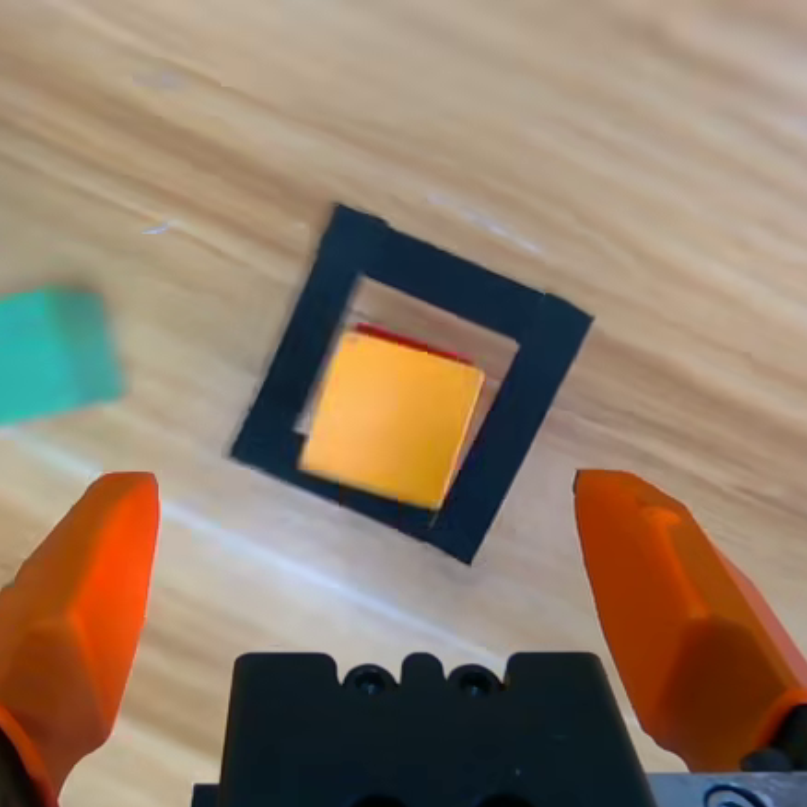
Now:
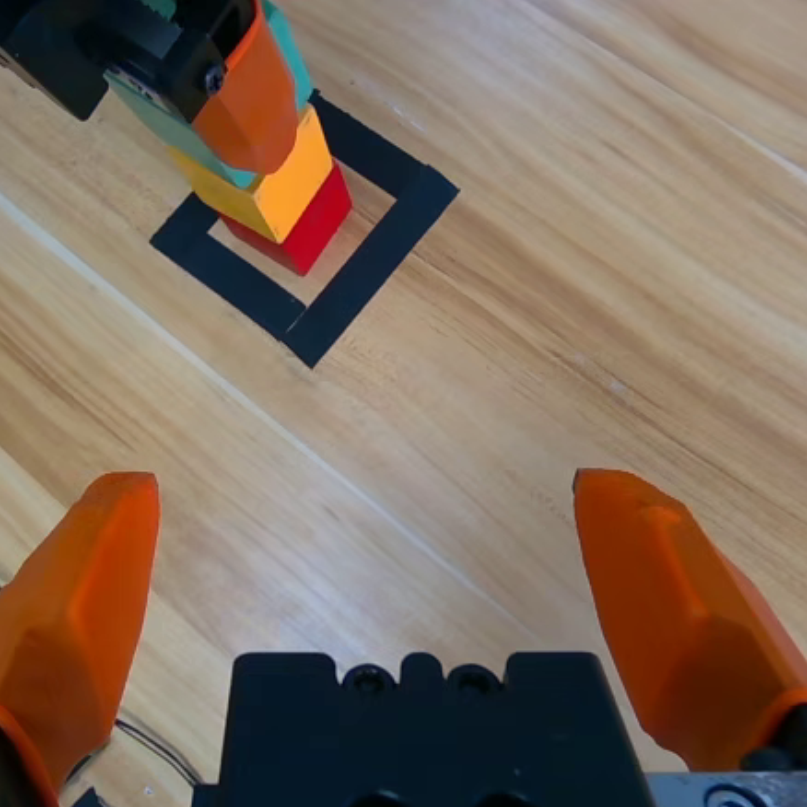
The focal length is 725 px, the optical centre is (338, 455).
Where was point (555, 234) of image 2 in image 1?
[721, 351]
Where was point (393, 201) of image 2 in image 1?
[516, 348]
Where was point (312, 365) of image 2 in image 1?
[469, 561]
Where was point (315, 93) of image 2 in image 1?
[382, 223]
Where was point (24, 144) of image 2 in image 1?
hidden
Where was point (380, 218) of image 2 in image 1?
[506, 371]
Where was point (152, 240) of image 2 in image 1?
[231, 453]
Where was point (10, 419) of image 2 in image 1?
[133, 689]
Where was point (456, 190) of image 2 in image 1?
[589, 319]
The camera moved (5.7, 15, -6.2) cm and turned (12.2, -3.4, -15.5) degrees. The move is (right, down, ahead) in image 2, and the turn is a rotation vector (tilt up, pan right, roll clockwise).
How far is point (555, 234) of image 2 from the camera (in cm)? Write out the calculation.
In image 1: (721, 351)
Lens distortion: small
Without the rotation = (721, 351) rotated by (-12.2, 3.4, 15.5) degrees = (774, 620)
Disparity in y = 620 - 234 = 386 px
Pixels from centre = 620 - 455 = 165 px
Depth = (focal length × move down - pixels from centre × move ahead) / disparity = (725 × 15 - 165 × (-6.2)) / 386 = (10875 - (-1023)) / 386 = 11898 / 386 = 30.8 cm
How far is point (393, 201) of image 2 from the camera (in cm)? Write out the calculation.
In image 1: (516, 348)
Lens distortion: small
Without the rotation = (516, 348) rotated by (-12.2, 3.4, 15.5) degrees = (563, 559)
Disparity in y = 559 - 201 = 358 px
Pixels from centre = 559 - 455 = 104 px
Depth = (focal length × move down - pixels from centre × move ahead) / disparity = (725 × 15 - 104 × (-6.2)) / 358 = (10875 - (-644.8)) / 358 = 11519.8 / 358 = 32.2 cm
